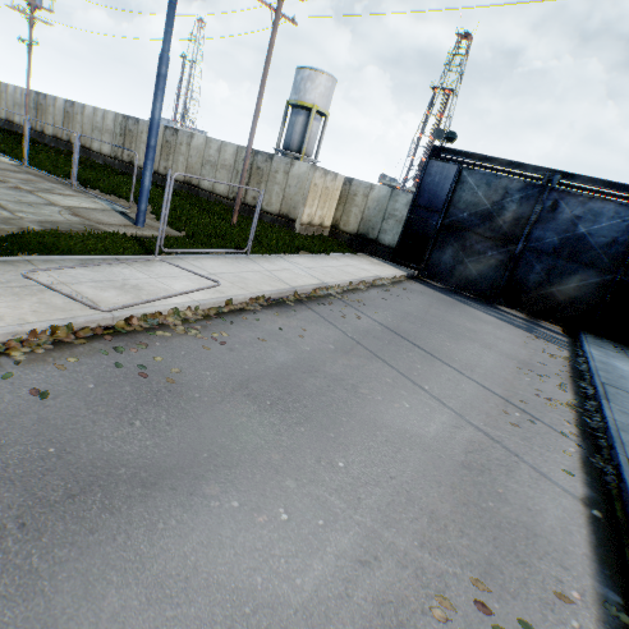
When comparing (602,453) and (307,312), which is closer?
(602,453)

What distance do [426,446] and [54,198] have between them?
1413 cm

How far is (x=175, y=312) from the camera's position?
767 cm

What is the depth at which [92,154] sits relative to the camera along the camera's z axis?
28.4m

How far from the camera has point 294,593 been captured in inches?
129

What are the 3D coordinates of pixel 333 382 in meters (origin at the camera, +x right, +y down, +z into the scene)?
(0.31, 1.17, 7.00)

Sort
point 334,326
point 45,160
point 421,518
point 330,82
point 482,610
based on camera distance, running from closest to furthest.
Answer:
point 482,610
point 421,518
point 334,326
point 45,160
point 330,82

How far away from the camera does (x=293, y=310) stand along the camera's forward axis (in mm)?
10166

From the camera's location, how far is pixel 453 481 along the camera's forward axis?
5.35 metres

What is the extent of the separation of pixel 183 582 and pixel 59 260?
7.34 metres

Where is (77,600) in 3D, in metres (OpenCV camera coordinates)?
(-1.63, 1.96, 2.74)

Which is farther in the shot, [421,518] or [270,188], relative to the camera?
[270,188]

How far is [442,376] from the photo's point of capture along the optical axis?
347 inches

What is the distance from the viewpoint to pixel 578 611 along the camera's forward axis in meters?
3.97

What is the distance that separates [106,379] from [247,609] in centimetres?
337

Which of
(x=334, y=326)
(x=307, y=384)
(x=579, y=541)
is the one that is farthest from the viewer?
(x=334, y=326)

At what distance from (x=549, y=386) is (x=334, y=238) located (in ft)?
50.8

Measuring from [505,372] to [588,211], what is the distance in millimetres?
11758

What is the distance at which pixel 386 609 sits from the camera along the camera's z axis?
3.39 metres

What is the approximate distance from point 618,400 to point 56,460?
11.5m

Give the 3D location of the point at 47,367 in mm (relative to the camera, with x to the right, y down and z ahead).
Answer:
(-3390, 672, 5057)

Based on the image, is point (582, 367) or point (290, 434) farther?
point (582, 367)

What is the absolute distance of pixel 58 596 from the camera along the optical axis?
2.72m
